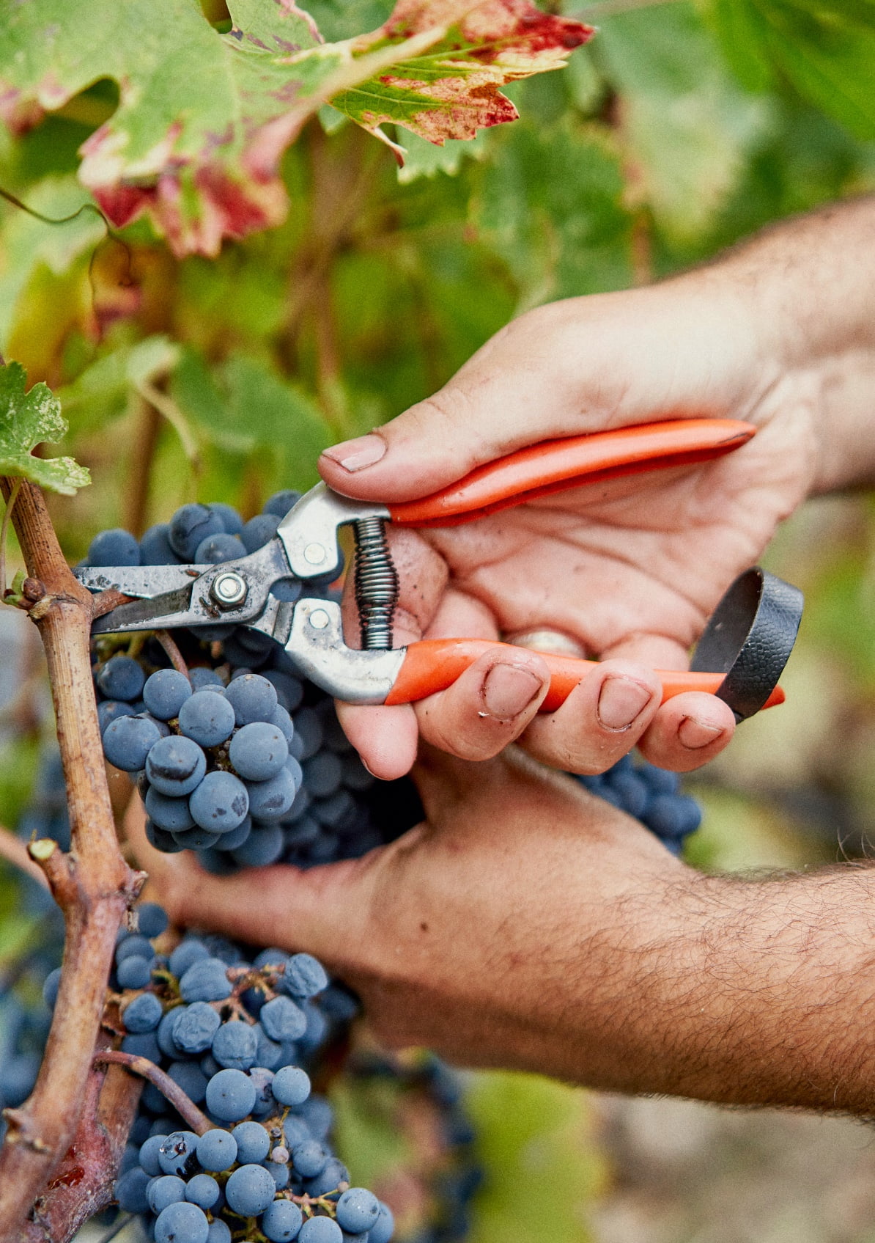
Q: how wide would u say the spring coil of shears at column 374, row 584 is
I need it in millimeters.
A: 11 mm.
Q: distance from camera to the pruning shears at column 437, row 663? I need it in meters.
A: 0.394 m.
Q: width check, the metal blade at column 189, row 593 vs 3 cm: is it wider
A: No.
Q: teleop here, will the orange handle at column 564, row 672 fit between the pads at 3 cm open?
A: Yes.
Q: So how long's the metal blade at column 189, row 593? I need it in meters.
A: 0.051 m.
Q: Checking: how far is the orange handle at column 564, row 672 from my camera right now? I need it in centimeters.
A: 39.8 cm.
